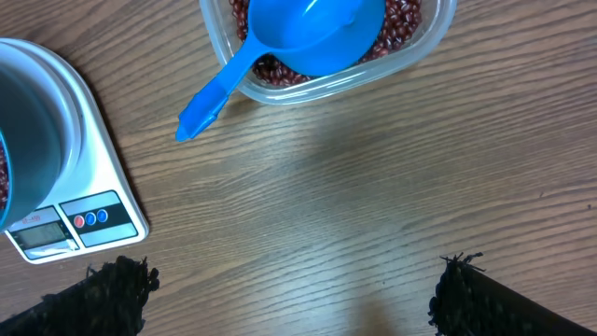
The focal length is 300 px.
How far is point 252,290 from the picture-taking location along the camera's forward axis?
1.085 ft

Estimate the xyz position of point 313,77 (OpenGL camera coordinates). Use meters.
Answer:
(0.013, 0.064, -0.217)

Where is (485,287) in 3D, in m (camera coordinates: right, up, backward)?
(0.047, -0.030, -0.075)

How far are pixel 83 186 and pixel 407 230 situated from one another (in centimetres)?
32.3

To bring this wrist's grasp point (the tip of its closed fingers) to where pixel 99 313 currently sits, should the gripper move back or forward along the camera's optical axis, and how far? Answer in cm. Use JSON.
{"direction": "back", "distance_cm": 2.2}

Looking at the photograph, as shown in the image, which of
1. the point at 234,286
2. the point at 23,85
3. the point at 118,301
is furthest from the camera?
the point at 234,286

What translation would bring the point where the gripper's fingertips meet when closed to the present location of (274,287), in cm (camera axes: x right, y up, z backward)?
(-2.3, -9.5, -23.2)

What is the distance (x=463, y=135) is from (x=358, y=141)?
9.3cm

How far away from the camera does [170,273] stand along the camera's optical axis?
1.104 feet

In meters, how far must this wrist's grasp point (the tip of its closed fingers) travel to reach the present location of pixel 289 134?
0.203

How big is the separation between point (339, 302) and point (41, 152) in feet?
1.006

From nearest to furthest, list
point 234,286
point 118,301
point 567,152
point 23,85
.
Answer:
point 118,301, point 23,85, point 567,152, point 234,286

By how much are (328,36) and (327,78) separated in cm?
3.9

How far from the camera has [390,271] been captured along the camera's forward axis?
308 mm

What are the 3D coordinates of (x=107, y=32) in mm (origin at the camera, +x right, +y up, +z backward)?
(-177, 127, -282)

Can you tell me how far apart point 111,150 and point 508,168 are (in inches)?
14.79

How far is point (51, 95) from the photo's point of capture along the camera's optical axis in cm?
26.1

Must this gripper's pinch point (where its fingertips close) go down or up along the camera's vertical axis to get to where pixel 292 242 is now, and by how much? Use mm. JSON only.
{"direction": "down", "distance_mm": 43}

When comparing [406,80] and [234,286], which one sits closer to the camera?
[406,80]

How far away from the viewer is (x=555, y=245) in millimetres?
285

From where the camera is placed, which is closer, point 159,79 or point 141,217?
point 159,79

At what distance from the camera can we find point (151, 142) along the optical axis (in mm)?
303

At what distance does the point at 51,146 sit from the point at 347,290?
1.008 ft

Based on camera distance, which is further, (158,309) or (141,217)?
(158,309)

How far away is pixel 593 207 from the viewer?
0.274 m

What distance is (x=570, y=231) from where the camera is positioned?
0.921ft

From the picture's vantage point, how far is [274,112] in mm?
284
